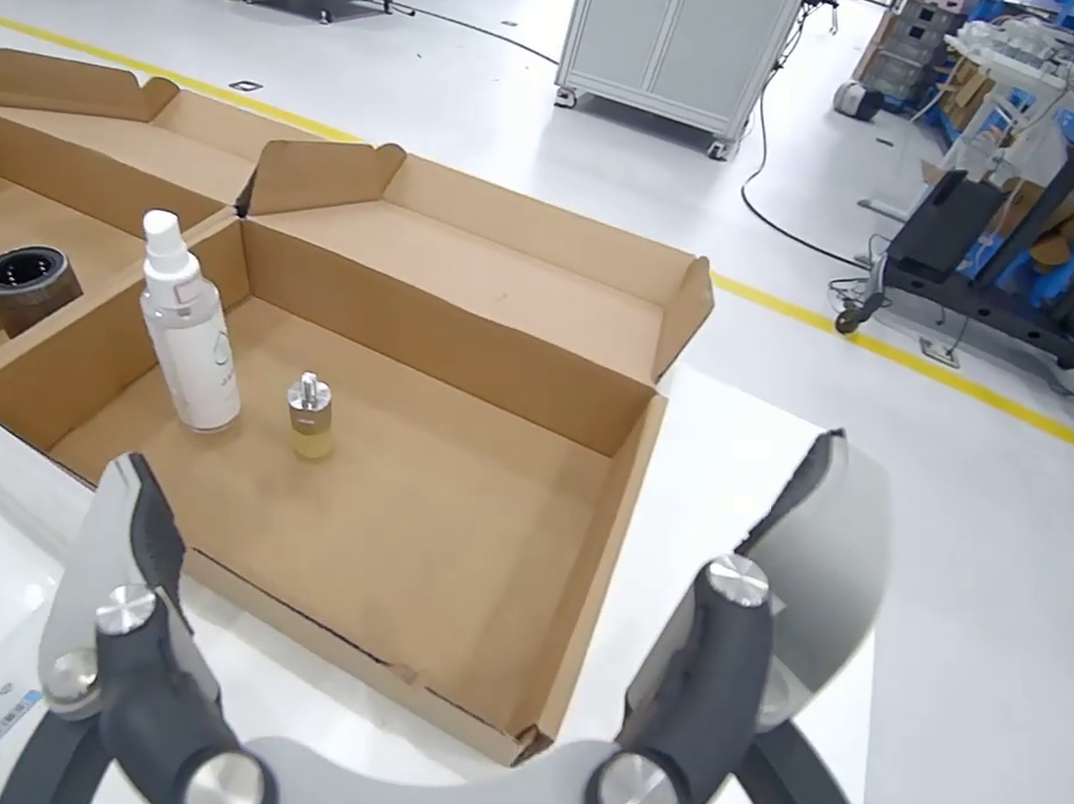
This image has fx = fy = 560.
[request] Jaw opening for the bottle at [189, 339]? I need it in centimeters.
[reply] To fit around the bottle at [189, 339], the fingers should spread 4.1 centimeters.
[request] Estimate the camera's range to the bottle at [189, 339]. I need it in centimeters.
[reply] The bottle at [189, 339] sits 30.0 centimeters from the camera.
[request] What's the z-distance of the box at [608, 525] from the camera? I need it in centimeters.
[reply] The box at [608, 525] lies at roughly 27.7 centimeters from the camera.
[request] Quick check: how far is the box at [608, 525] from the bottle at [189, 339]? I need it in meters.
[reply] The bottle at [189, 339] lies at a distance from the box at [608, 525] of about 0.243 meters.
